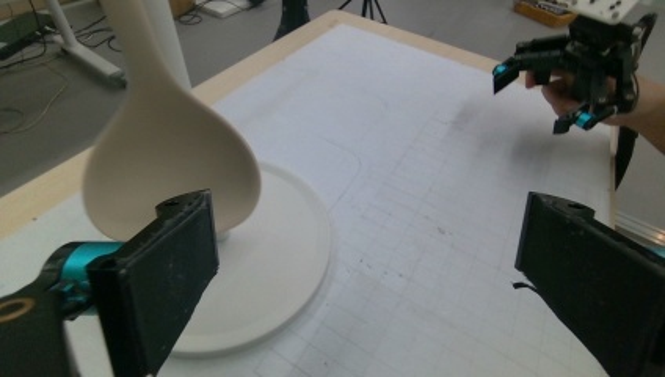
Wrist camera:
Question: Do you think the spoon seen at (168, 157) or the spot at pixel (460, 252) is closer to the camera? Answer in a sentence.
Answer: Between the spoon seen at (168, 157) and the spot at pixel (460, 252), the one more in the foreground is the spoon seen at (168, 157).

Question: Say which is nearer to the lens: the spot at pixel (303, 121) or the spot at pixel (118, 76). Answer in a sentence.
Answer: Out of the spot at pixel (303, 121) and the spot at pixel (118, 76), closest to the camera is the spot at pixel (303, 121).

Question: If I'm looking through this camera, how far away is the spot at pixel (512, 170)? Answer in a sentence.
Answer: The spot at pixel (512, 170) is at a depth of 435 mm.

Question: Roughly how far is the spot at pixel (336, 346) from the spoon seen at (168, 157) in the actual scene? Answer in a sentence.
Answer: The segment joining the spot at pixel (336, 346) and the spoon seen at (168, 157) has a length of 191 mm.

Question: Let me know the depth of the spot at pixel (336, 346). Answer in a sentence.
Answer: Along the camera's viewing axis, the spot at pixel (336, 346) is 273 mm out.

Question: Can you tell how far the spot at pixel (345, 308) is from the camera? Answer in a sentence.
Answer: The distance between the camera and the spot at pixel (345, 308) comes out to 294 mm.

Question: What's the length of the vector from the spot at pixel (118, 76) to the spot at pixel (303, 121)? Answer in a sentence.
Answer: Measured point to point, the spot at pixel (118, 76) and the spot at pixel (303, 121) are 1423 mm apart.

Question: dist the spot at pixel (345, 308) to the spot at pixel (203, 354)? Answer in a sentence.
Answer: From the spot at pixel (345, 308) to the spot at pixel (203, 354) it is 118 mm.

